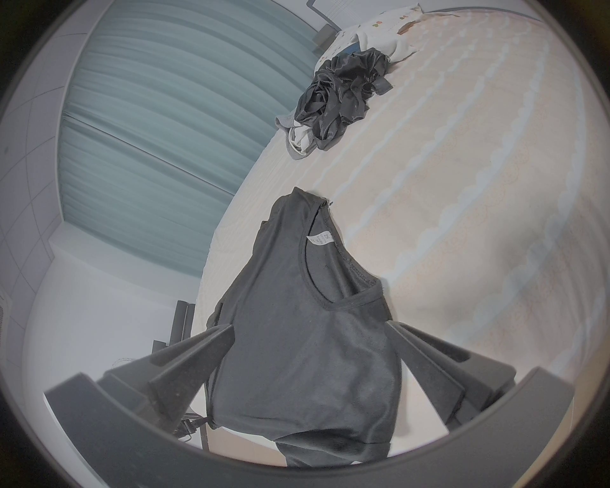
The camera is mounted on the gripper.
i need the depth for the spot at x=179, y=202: The spot at x=179, y=202 sits 151.9 cm from the camera.
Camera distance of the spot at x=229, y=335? The distance from the camera to the spot at x=229, y=335 is 8.5 cm.
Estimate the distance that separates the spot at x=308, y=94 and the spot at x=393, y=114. The vector from the spot at x=308, y=94 to the spot at x=393, y=114 has a length of 22.0 cm.
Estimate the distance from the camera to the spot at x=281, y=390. Looking through the camera, the spot at x=281, y=390 is about 17.7 cm away.
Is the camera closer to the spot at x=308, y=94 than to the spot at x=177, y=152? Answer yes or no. Yes
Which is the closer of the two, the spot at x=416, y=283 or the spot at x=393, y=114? From the camera's viewpoint, the closer of the spot at x=416, y=283 and the spot at x=393, y=114 is the spot at x=416, y=283.
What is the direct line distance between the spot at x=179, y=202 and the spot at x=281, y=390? In the real scene, the spot at x=179, y=202 and the spot at x=281, y=390 are separated by 201.6 cm, point to point.
